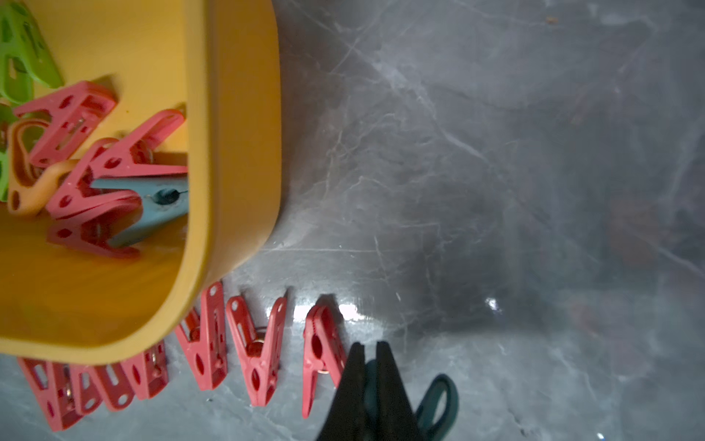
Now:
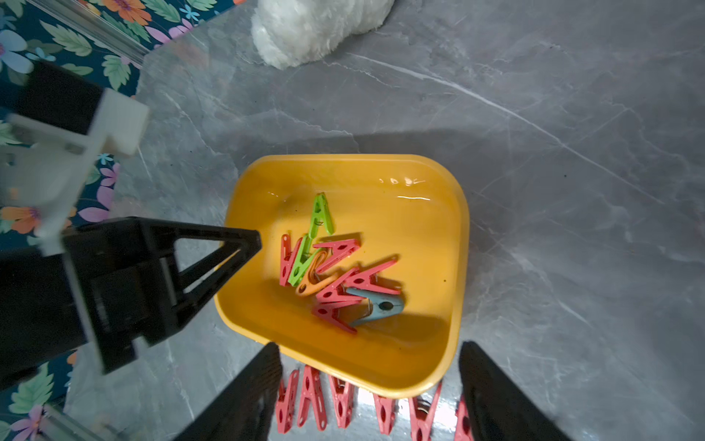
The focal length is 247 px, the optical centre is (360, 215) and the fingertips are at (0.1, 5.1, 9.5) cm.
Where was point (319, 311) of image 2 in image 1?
[58, 234]
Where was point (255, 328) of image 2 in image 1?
out of view
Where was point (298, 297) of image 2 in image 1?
[19, 219]
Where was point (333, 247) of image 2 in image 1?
[52, 107]
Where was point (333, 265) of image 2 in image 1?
[74, 146]
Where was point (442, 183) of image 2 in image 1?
out of view
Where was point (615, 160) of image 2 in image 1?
out of view
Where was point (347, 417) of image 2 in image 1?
[154, 381]
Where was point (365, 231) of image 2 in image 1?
[121, 71]
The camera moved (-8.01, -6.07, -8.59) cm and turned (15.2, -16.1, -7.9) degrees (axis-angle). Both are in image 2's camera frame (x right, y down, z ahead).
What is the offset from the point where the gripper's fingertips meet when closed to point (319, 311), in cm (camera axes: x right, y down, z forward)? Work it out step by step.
Match in image 1: (58, 234)
Lens distortion: small
Without the rotation = (58, 234) rotated by (-15.2, 16.1, 7.9) degrees = (180, 260)
Parallax in x = 180 - 319 = -139 px
Pixels from centre = 180 - 360 = -180 px
Depth = (focal length × move right - pixels from centre × move ahead) / parallax = (247 × (-8.01) - (-180) × (-8.59)) / (-139) = (-1978.47 - 1546.2) / (-139) = -3524.67 / (-139) = 25.4 cm
Right of the camera ≈ -4.3 cm
Down from the camera ≈ 9.2 cm
Offset = (right, down, depth) - fingertips = (-4.3, 9.2, 25.4) - (0.1, 5.1, 9.5) = (-4.4, 4.1, 15.9) cm
If I closed now, would that point be between the fingertips? no
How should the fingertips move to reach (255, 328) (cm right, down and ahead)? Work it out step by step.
Match in image 1: out of view, so can't triangulate
Depth ≈ 22.2 cm
Right of the camera ≈ -9.5 cm
Down from the camera ≈ 9.5 cm
Offset = (right, down, depth) - fingertips = (-9.5, 9.5, 22.2) - (0.1, 5.1, 9.5) = (-9.6, 4.4, 12.7) cm
If I closed now, would that point be between the fingertips? no
